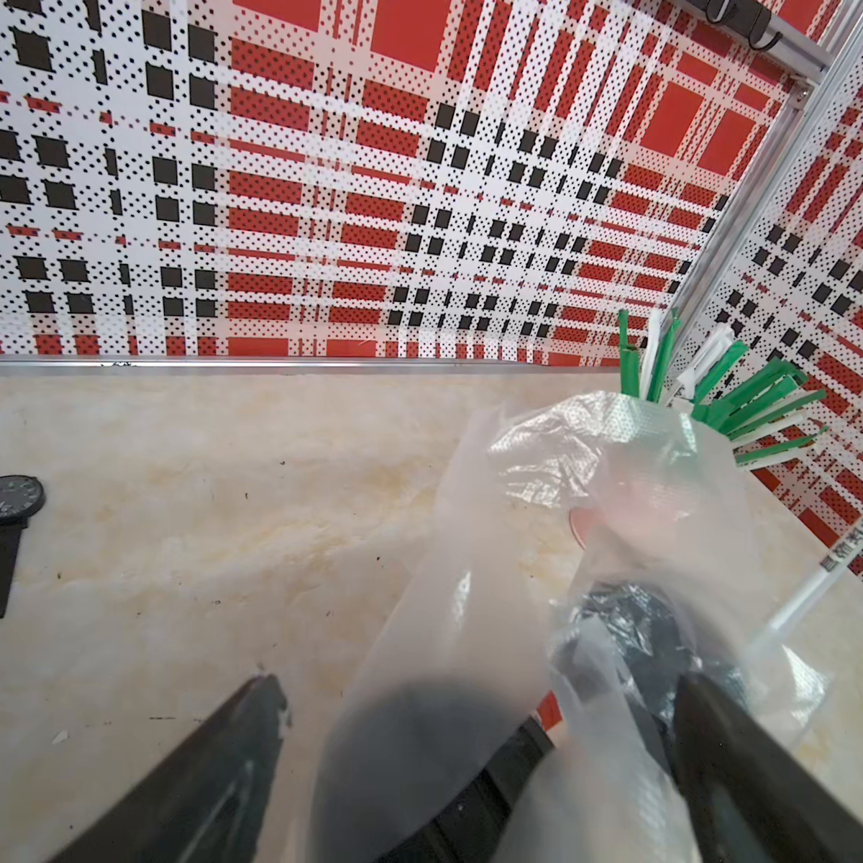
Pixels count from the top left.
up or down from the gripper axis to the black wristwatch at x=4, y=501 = down
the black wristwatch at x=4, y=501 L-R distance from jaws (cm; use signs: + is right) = -33.3
